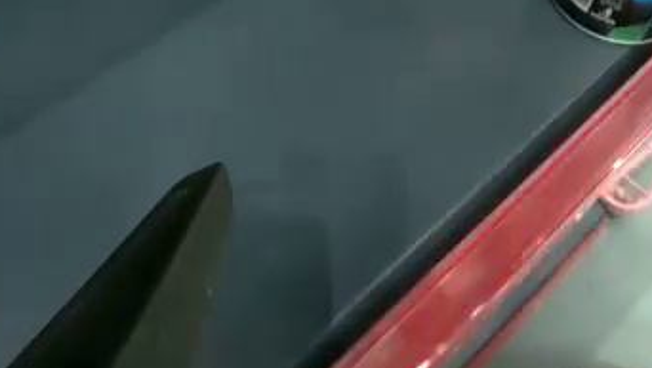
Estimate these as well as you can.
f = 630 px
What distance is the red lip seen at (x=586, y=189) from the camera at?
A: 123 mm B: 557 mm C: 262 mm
C
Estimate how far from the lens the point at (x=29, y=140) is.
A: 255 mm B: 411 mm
A
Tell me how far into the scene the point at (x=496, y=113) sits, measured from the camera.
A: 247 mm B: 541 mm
A
